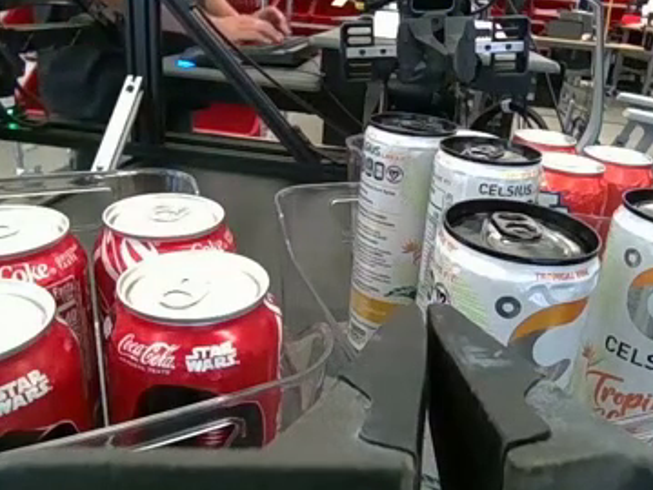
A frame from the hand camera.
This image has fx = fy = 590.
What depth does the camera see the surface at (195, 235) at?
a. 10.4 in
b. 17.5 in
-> a
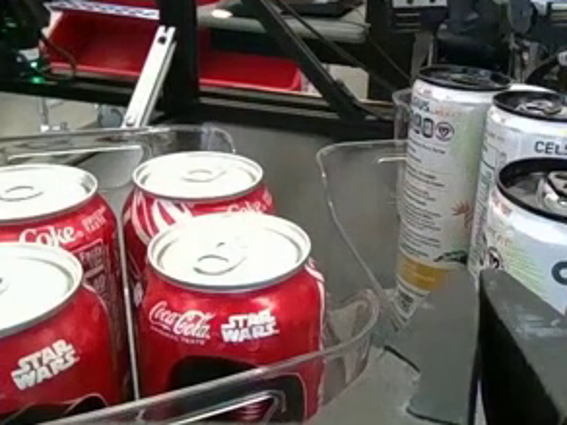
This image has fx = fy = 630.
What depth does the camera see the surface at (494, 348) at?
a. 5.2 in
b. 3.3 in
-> b
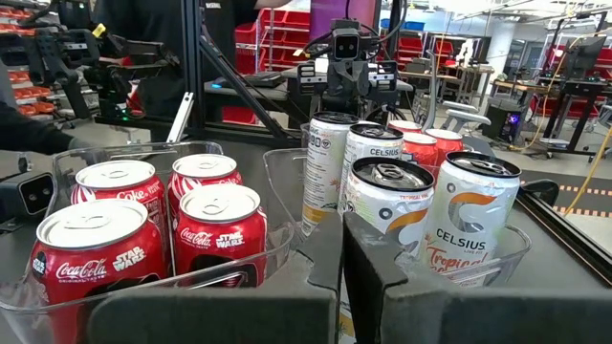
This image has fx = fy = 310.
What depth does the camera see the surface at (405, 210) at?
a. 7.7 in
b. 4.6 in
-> a
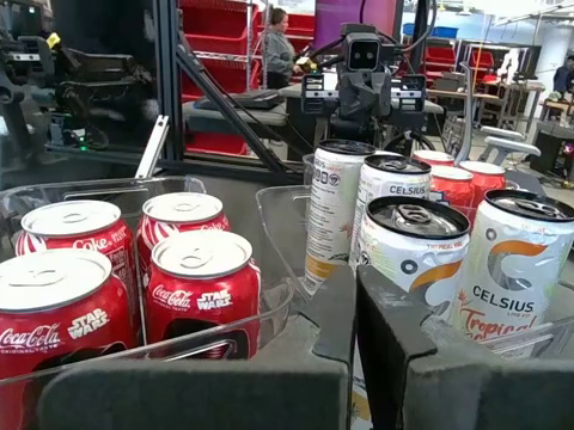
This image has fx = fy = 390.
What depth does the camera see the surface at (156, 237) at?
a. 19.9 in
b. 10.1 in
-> b
